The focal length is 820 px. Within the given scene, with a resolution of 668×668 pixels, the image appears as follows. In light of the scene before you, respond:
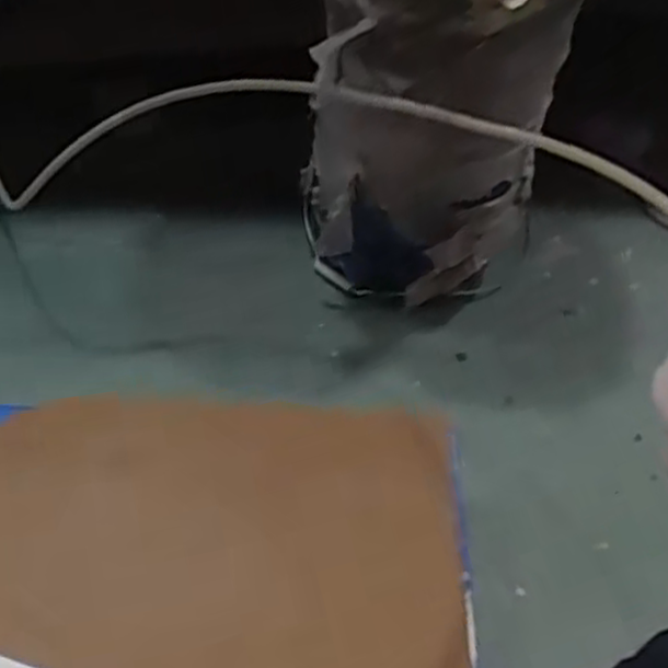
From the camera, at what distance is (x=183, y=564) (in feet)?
2.791

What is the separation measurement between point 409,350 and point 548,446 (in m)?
0.232

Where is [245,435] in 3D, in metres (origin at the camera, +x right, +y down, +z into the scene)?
(-0.102, 0.116, 0.916)

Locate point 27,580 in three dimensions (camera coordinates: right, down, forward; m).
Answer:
(-0.327, 0.265, 0.821)

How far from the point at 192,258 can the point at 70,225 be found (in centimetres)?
19.3

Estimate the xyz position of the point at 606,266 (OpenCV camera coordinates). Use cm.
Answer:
(40.2, -9.5, 132.9)

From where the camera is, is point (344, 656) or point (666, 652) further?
point (344, 656)

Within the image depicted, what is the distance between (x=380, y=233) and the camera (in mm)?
1125

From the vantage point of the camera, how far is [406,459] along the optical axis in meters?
0.945

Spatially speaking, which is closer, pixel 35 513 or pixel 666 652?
pixel 666 652

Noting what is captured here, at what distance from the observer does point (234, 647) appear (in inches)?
32.49

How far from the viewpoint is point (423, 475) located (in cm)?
94.5

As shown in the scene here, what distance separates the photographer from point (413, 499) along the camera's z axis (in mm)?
931

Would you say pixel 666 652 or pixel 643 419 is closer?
pixel 666 652

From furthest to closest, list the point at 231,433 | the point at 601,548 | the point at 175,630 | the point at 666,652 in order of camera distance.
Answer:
1. the point at 601,548
2. the point at 231,433
3. the point at 175,630
4. the point at 666,652

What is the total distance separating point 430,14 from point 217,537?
586 mm

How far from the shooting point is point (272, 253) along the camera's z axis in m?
1.296

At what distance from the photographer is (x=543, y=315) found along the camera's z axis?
128.8 centimetres

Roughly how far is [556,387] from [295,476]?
0.453 meters

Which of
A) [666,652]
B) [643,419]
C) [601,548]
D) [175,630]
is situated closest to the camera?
[666,652]

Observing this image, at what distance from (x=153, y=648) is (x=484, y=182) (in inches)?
26.99

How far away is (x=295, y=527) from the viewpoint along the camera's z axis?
2.917 ft

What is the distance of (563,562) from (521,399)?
0.221m
